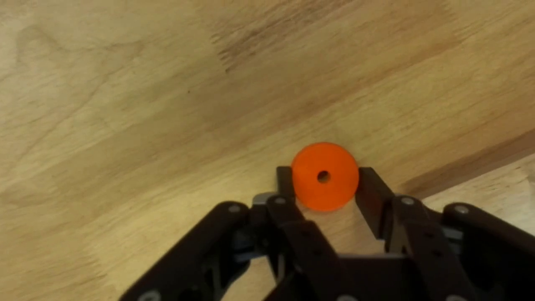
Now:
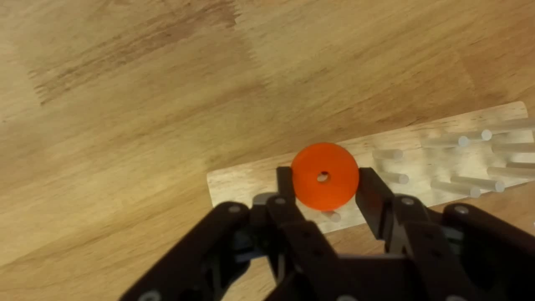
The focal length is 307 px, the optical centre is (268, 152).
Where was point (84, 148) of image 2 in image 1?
[273, 118]
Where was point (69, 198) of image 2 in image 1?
[260, 174]
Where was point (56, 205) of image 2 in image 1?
[247, 182]
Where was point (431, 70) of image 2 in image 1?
out of view
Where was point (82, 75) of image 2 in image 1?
[267, 37]
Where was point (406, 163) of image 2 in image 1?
out of view
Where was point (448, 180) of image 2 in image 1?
out of view
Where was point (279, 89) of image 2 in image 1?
[477, 44]
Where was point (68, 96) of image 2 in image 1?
[254, 61]
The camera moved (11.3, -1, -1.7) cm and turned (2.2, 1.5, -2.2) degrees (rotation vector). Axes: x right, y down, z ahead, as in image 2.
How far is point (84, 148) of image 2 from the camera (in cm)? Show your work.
In image 1: (273, 118)
Lens distortion: small
Corrected for the turn = (273, 118) rotated by (-2.2, -1.5, 2.2) degrees = (266, 130)
Parallax in x = 266 - 84 = 182 px
Pixels from centre = 266 - 268 = -2 px
Depth = (focal length * move right - pixels from centre * move ahead) / parallax = (307 * 11.3 - (-2) * (-1.7)) / 182 = (3469.1 - 3.4) / 182 = 3465.7 / 182 = 19.0 cm
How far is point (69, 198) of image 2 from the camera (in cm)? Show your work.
In image 1: (260, 174)
Lens distortion: small
Corrected for the turn = (260, 174) rotated by (-2.2, -1.5, 2.2) degrees = (251, 185)
Parallax in x = 251 - 69 = 182 px
Pixels from centre = 251 - 268 = -17 px
Depth = (focal length * move right - pixels from centre * move ahead) / parallax = (307 * 11.3 - (-17) * (-1.7)) / 182 = (3469.1 - 28.9) / 182 = 3440.2 / 182 = 18.9 cm
